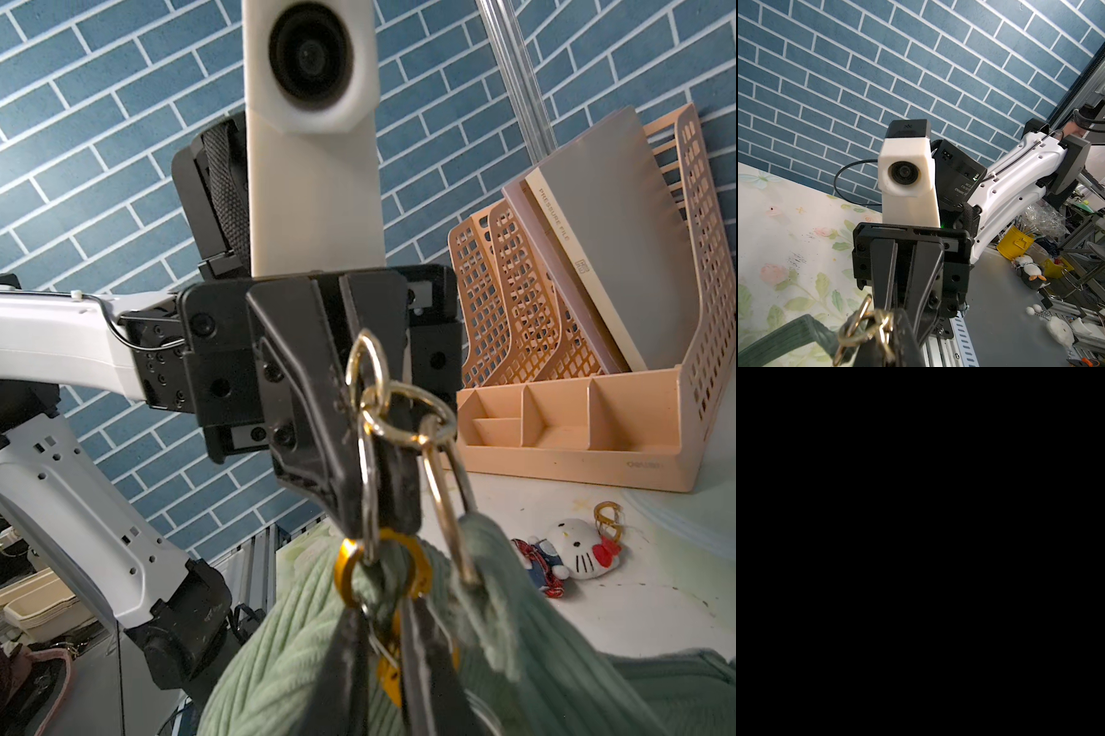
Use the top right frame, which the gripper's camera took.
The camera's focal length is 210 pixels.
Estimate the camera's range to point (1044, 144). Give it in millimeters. 360mm
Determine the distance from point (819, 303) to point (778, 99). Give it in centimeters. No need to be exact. 50cm
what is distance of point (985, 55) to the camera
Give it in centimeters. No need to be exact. 58cm
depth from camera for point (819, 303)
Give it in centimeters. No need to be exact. 34cm
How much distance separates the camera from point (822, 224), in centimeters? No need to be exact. 50cm
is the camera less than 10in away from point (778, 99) no
